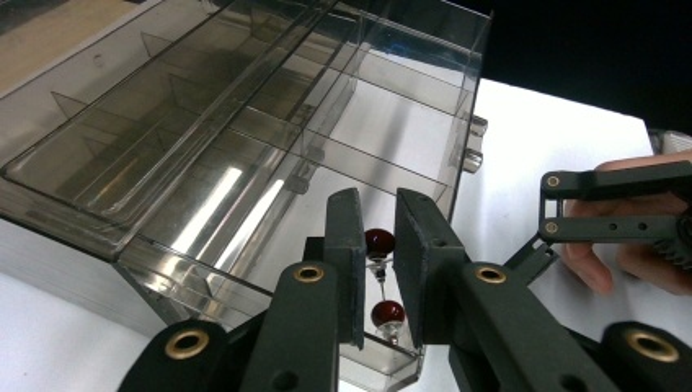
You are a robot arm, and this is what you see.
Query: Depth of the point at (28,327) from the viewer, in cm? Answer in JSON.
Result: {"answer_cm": 16.8}
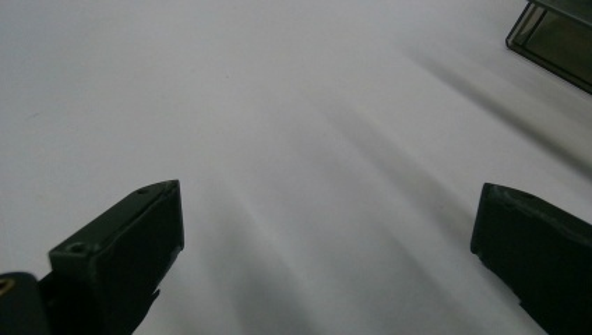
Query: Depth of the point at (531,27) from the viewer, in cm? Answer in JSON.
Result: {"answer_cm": 16.4}
